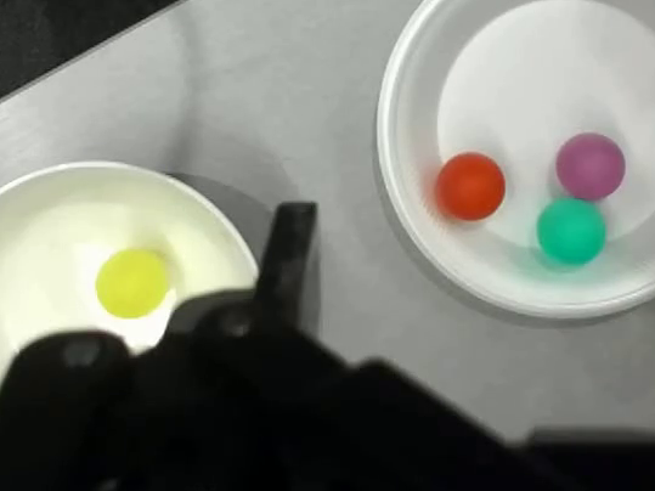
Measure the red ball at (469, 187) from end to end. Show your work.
True size ≈ 4.2 cm
Edges: (434, 187), (504, 187)
Size in pixels = 504 − 434 = 70 px
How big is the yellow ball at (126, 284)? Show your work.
True size ≈ 4.0 cm
Edges: (95, 284), (169, 284)
Size in pixels = 169 − 95 = 74 px
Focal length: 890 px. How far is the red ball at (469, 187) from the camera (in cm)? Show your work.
Distance = focal length × true size ÷ size in pixels = 890 × 4.2 ÷ 70 = 53.4 cm
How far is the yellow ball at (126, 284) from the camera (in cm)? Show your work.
Distance = focal length × true size ÷ size in pixels = 890 × 4.0 ÷ 74 = 48.1 cm
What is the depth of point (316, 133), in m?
0.536
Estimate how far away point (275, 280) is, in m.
0.128
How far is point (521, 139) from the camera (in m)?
0.540
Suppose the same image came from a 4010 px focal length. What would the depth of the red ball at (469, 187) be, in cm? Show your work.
Distance = focal length × true size ÷ size in pixels = 4010 × 4.2 ÷ 70 = 240.6 cm
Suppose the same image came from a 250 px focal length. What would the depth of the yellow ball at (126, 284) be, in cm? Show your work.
Distance = focal length × true size ÷ size in pixels = 250 × 4.0 ÷ 74 = 13.5 cm
